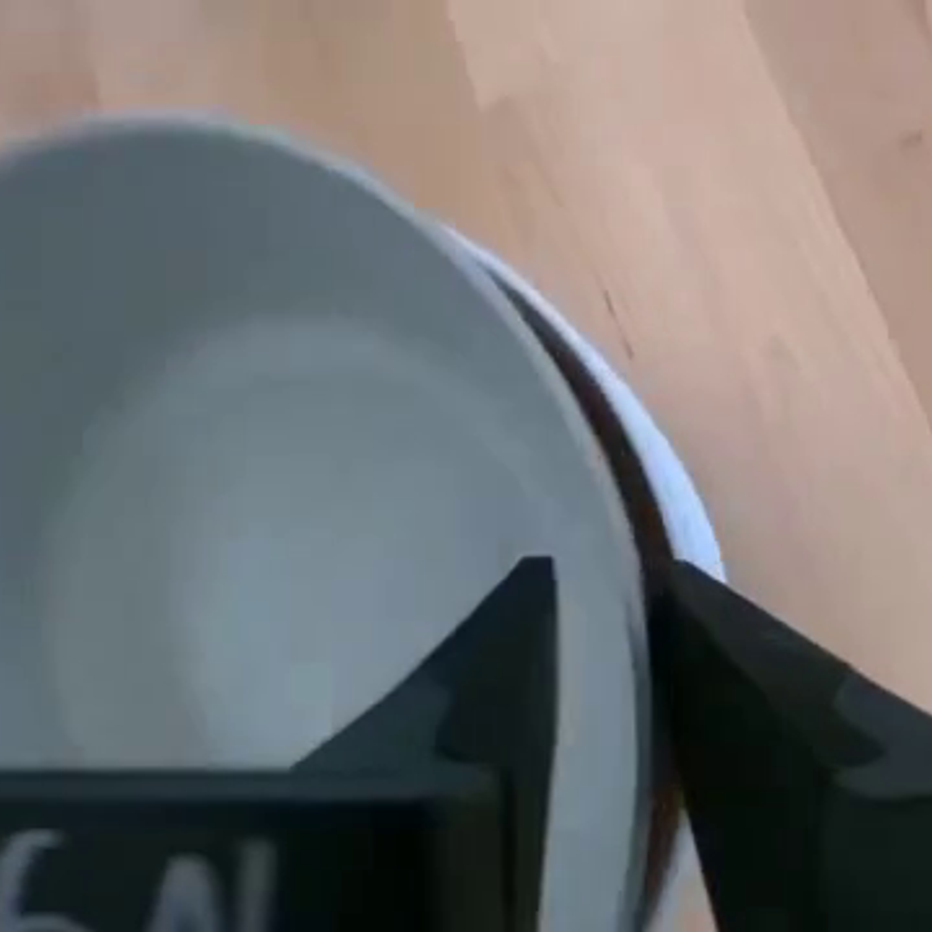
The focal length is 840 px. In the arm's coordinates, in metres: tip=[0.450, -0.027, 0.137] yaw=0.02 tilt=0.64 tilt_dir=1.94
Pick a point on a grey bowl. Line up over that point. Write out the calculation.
Grey bowl: at (177, 519)
Going straight down, the gripper lands at: (699, 643)
Offset right in the picture ≈ -0.095 m
Offset up in the picture ≈ 0.022 m
Picture right, in the arm's axes = (cos(yaw), sin(yaw)) = (cos(0.02), sin(0.02)) = (1.000, 0.020)
Picture up, in the arm's axes = (-sin(yaw), cos(yaw)) = (-0.020, 1.000)
Move = offset right × picture right + offset up × picture up = -0.095 × (1.000, 0.020) + 0.022 × (-0.020, 1.000) = (-0.095, 0.020) m
New position = tip + move = (0.450, -0.027) + (-0.095, 0.020) = (0.355, -0.007) m
Length of the move = √((-0.095)² + 0.020²) = 0.097 m
Already lined up (within 0.02 m)? 0.097 ≥ 0.02, so no
